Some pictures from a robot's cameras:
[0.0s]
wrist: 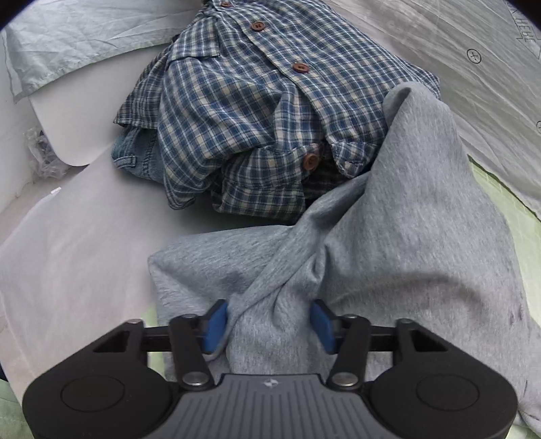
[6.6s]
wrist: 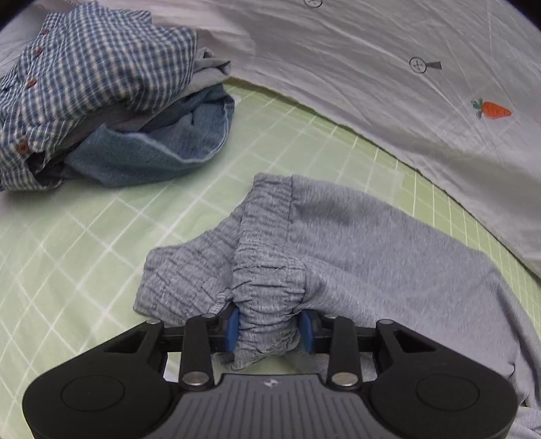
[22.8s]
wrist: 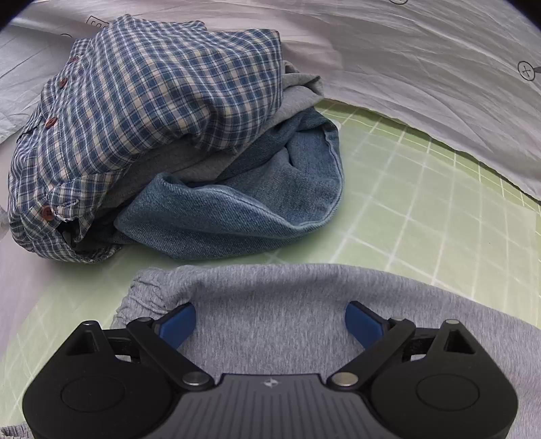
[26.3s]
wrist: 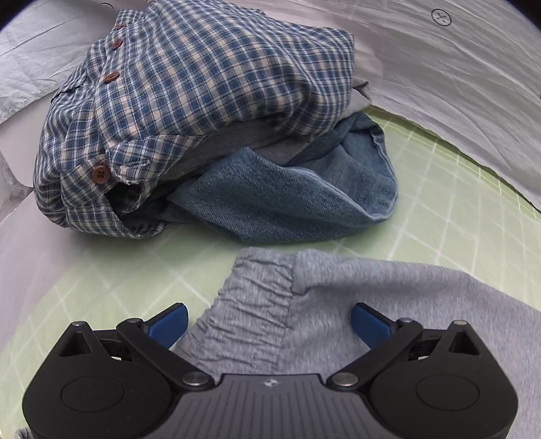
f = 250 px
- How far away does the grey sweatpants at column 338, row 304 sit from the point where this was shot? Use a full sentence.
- The distance between the camera and the grey sweatpants at column 338, row 304 comes out to 13.8 cm.
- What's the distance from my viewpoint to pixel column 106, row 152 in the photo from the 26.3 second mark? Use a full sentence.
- The z-distance from the camera to pixel column 106, row 152 in the photo from the 26.3 second mark is 11.5 cm.
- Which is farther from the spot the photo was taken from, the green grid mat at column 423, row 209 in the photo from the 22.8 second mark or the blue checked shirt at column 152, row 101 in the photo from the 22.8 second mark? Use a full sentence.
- Checking the green grid mat at column 423, row 209 in the photo from the 22.8 second mark against the blue checked shirt at column 152, row 101 in the photo from the 22.8 second mark, the farther from the camera turns out to be the green grid mat.
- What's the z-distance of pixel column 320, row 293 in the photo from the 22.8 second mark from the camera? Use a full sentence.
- The distance between the camera and pixel column 320, row 293 in the photo from the 22.8 second mark comes out to 14.5 cm.
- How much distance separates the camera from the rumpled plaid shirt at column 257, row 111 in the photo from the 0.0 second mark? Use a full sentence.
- The depth at the rumpled plaid shirt at column 257, row 111 in the photo from the 0.0 second mark is 15.2 cm.
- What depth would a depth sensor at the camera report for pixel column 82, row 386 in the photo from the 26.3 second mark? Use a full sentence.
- The camera is separated from pixel column 82, row 386 in the photo from the 26.3 second mark by 4.6 cm.
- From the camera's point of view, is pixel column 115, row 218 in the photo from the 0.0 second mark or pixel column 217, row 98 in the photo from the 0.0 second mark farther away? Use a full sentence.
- Ranking pixel column 217, row 98 in the photo from the 0.0 second mark and pixel column 115, row 218 in the photo from the 0.0 second mark by depth, the farther comes out as pixel column 115, row 218 in the photo from the 0.0 second mark.
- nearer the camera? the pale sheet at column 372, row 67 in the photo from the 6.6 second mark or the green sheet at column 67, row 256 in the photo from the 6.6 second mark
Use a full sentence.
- The nearer to the camera, of the pale sheet at column 372, row 67 in the photo from the 6.6 second mark and the green sheet at column 67, row 256 in the photo from the 6.6 second mark, is the green sheet.
